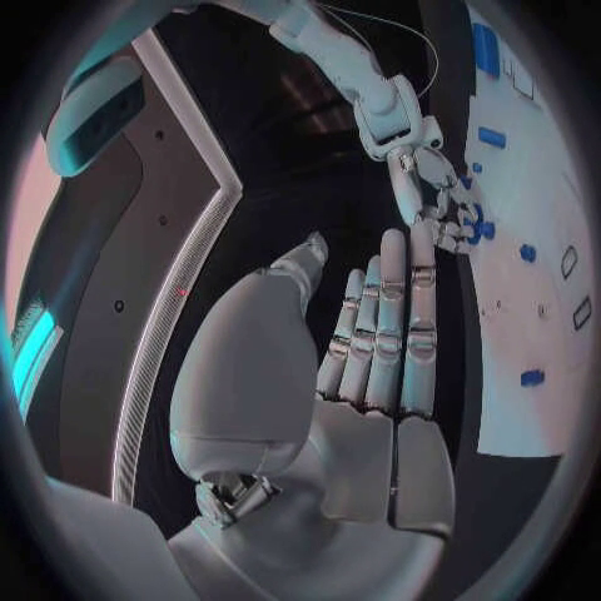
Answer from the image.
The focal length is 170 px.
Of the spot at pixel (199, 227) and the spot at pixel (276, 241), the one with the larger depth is the spot at pixel (199, 227).
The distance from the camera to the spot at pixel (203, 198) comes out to 1279 mm.
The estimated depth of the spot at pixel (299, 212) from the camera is 1012 mm.
